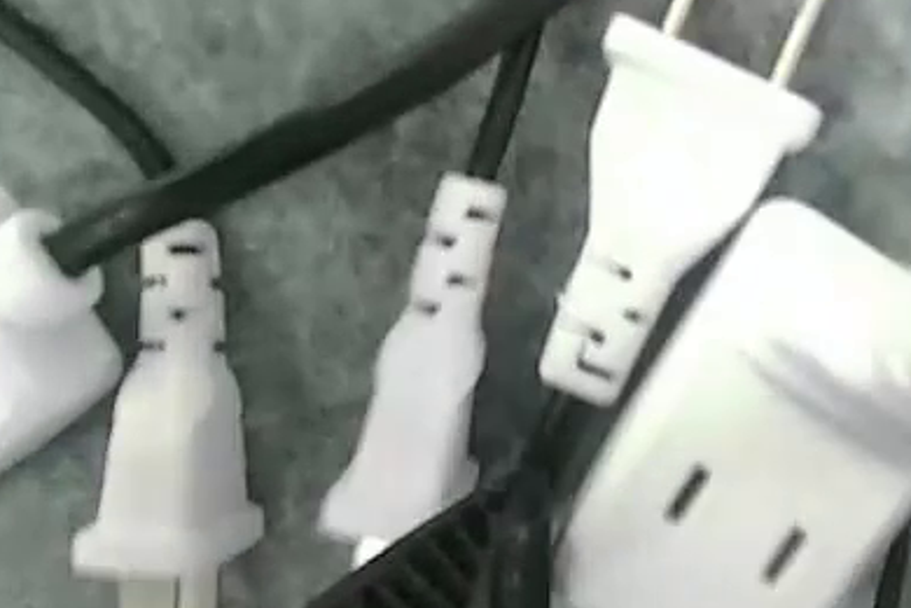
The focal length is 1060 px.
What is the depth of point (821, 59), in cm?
12.9
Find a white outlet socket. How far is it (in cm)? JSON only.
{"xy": [762, 454], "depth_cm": 11.7}
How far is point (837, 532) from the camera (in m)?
0.117
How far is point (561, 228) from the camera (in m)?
0.133
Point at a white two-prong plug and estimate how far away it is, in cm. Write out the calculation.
Pixel: (680, 155)
Opposite edges: (590, 140), (771, 176)
Apparent size = sqrt((771 - 590)^2 + (176 - 140)^2) = 185 px
Real size: about 2.1 cm
Depth = focal length * real size / apparent size = 1060 * 2.1 / 185 = 12.0 cm
